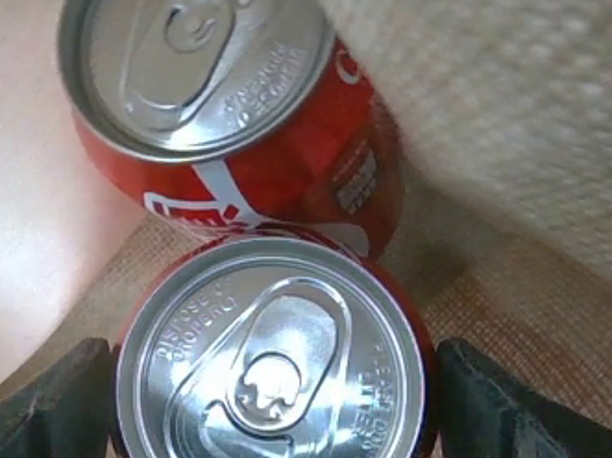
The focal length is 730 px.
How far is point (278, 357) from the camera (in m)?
0.125
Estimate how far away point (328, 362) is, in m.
0.125
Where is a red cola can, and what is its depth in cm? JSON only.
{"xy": [276, 431], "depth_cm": 12.4}
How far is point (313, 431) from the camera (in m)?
0.124
